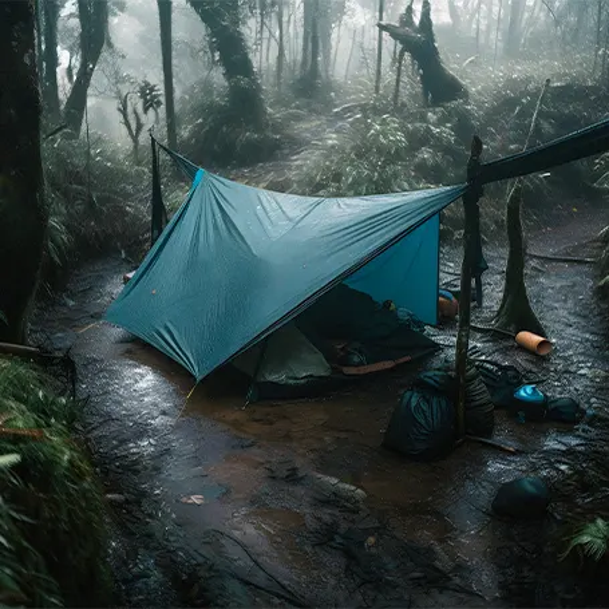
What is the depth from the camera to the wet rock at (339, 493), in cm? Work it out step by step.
Opposite edges: (312, 481), (366, 497)
Actual size across the view ~ 39.7 cm
Apparent size = sqrt((366 - 312)**2 + (497 - 481)**2) = 56 px
Focal length ~ 590 px
Distance = focal length * actual size / apparent size = 590 * 39.7 / 56 = 418.3 cm
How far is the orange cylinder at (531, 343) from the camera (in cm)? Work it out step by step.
Opposite edges: (515, 336), (551, 350)
Actual size across the view ~ 43.1 cm
Apparent size = sqrt((551 - 515)**2 + (350 - 336)**2) = 39 px
Distance = focal length * actual size / apparent size = 590 * 43.1 / 39 = 652.0 cm
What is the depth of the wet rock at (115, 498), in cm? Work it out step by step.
Opposite edges: (105, 496), (126, 499)
Actual size across the view ~ 13.8 cm
Apparent size = sqrt((126 - 105)**2 + (499 - 496)**2) = 21 px
Distance = focal length * actual size / apparent size = 590 * 13.8 / 21 = 387.7 cm
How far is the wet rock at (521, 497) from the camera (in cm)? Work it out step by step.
Opposite edges: (492, 499), (550, 499)
Actual size across the view ~ 37.3 cm
Apparent size = 550 - 492 = 58 px
Distance = focal length * actual size / apparent size = 590 * 37.3 / 58 = 379.4 cm
